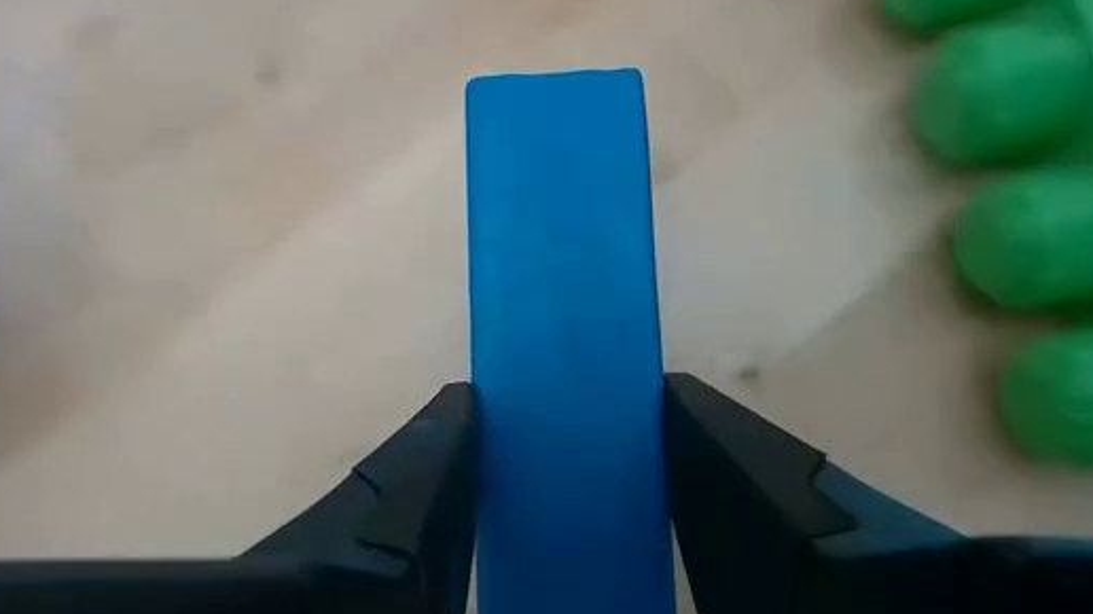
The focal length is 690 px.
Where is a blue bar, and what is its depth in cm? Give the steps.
Position in the image: (566, 337)
Edge pixels: (473, 371), (661, 362)
Apparent size = √((661 − 473)² + (371 − 362)²) = 188 px
Physical size ≈ 2.7 cm
Distance = focal length × physical size / apparent size = 690 × 2.7 / 188 = 9.9 cm
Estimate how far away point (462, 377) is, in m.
0.162
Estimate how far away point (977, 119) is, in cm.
13.6
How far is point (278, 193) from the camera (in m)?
0.174
